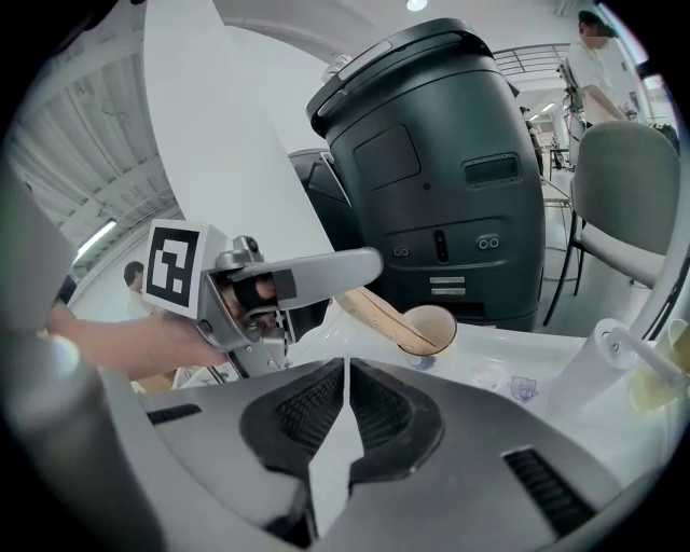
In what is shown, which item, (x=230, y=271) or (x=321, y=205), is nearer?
(x=230, y=271)

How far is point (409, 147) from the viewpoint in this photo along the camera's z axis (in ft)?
0.957

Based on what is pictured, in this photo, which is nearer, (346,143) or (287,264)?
(287,264)

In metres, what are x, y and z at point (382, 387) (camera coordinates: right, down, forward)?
(0.016, 0.052, 0.068)

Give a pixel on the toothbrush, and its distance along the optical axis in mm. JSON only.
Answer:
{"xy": [375, 312], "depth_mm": 152}

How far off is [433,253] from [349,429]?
42.7 centimetres

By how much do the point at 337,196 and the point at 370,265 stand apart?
748 mm

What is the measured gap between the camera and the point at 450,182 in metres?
0.290

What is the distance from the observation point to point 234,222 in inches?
9.52

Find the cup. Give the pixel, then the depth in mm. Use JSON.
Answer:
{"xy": [433, 328], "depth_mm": 191}

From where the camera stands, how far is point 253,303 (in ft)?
0.355

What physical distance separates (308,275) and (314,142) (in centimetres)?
101.8

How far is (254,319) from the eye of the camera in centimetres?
12.5

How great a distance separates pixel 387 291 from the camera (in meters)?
0.602

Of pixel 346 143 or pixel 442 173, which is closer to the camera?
pixel 442 173

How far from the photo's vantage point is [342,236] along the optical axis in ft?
2.480

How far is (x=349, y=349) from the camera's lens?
31.2 cm

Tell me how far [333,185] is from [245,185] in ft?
1.881

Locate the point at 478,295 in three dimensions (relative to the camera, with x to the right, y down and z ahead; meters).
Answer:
(0.369, 0.051, 0.388)
